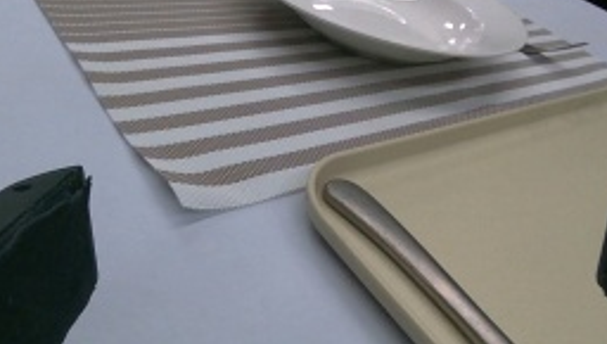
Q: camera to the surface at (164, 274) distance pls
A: approx. 17.9 centimetres
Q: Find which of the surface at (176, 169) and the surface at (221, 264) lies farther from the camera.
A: the surface at (176, 169)
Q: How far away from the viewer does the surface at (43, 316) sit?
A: approx. 7.2 centimetres
